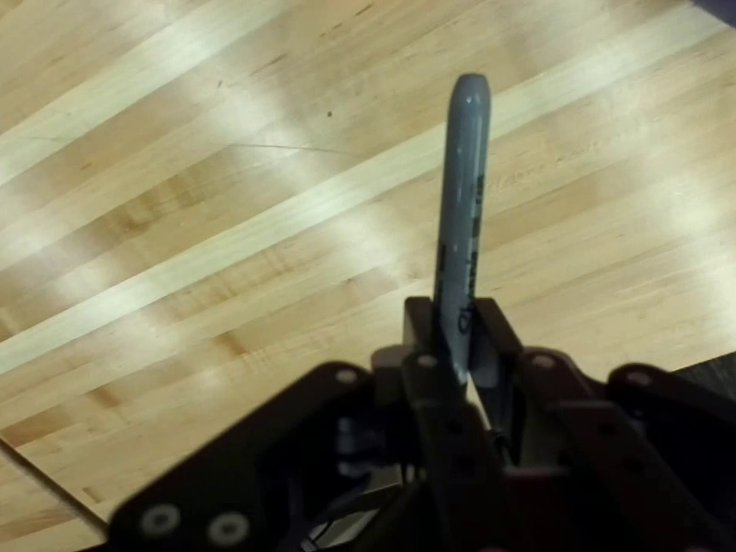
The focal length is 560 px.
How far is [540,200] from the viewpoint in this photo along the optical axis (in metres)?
0.382

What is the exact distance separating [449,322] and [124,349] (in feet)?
1.240

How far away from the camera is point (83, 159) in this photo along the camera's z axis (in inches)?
14.36

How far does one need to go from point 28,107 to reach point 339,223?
0.686 ft

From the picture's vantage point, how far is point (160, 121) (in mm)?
352

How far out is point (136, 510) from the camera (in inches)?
3.21

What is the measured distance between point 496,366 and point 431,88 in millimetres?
244

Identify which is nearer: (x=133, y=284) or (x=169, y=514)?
(x=169, y=514)

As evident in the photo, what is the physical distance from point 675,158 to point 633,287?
10.0 cm

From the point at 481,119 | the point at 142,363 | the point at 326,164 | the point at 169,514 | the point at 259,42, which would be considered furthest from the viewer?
the point at 142,363

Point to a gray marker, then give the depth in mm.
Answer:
[465,206], 150 mm

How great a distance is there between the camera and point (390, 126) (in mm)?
355

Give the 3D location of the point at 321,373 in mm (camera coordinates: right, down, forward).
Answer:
(-10, 21, 119)

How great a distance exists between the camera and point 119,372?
18.56 inches

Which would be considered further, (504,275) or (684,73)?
(504,275)

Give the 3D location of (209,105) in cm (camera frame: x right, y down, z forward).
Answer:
(-9.8, -10.6, 34.7)

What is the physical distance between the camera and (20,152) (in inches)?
14.24

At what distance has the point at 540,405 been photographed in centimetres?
11.1
